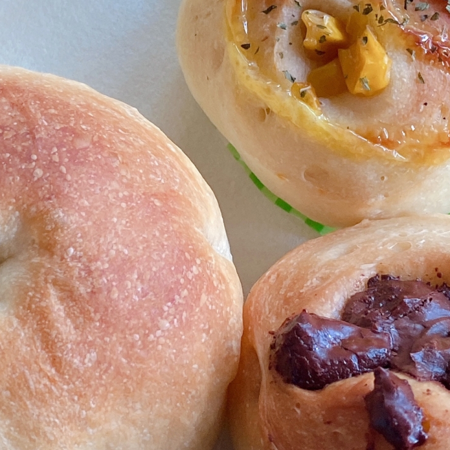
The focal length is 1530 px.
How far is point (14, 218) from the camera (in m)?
0.275
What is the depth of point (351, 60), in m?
0.294
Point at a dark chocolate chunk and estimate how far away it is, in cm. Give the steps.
Position in the image: (324, 350)
Endpoints: (270, 354), (389, 349)
Size in the image = sqrt((389 - 270)**2 + (354 - 349)**2) = 119 px
Actual size ~ 2.0 cm
Depth = focal length * actual size / size in the image = 1530 * 2.0 / 119 = 25.7 cm
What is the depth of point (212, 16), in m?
0.309
